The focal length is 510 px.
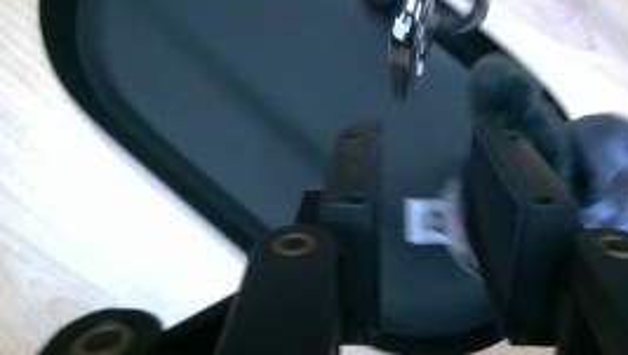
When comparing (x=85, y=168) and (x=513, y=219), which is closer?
(x=513, y=219)

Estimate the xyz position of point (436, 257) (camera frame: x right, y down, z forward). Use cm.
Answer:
(6.4, 4.2, 26.3)

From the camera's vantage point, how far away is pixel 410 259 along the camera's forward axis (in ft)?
0.869

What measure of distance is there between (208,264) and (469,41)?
181mm

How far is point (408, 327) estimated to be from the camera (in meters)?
0.265

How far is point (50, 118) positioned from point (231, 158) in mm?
101

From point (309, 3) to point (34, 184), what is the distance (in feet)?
0.576

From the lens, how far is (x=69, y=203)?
0.292 m

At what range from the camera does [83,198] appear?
29.1 centimetres

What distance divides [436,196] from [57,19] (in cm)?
21.6

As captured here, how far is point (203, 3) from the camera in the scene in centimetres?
28.2

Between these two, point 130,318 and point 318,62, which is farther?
point 318,62

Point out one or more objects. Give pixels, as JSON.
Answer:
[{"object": "small pale tag", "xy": [424, 219]}, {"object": "blurred grey fluffy charm", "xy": [546, 130]}]

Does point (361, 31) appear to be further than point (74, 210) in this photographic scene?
No

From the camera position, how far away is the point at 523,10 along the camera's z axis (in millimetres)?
263

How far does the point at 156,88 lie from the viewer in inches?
11.22

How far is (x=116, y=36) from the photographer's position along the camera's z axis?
0.289m

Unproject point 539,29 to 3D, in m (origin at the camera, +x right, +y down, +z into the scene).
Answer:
(0.123, -0.081, 0.261)
